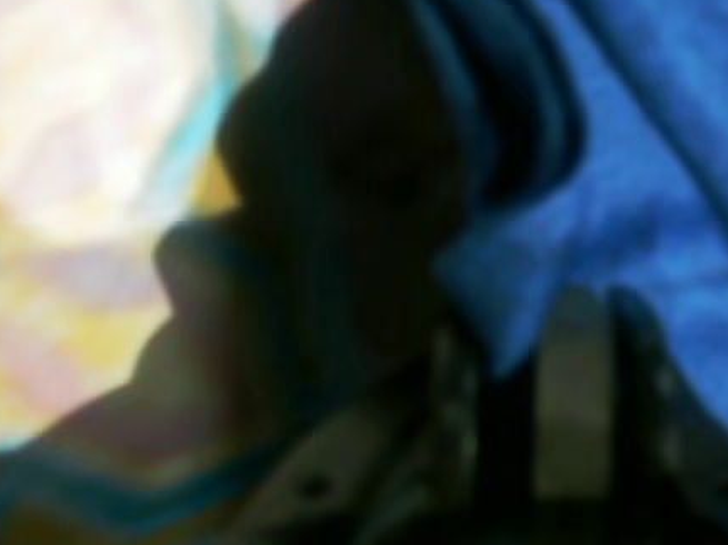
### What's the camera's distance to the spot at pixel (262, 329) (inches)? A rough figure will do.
About 5 in

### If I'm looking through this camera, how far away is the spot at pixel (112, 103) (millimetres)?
About 113 mm

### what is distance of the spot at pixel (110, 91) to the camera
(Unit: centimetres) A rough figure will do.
About 11 cm

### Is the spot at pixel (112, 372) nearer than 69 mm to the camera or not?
No

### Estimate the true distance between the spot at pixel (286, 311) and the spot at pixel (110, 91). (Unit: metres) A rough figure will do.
About 0.03 m

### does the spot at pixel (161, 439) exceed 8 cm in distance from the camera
Yes

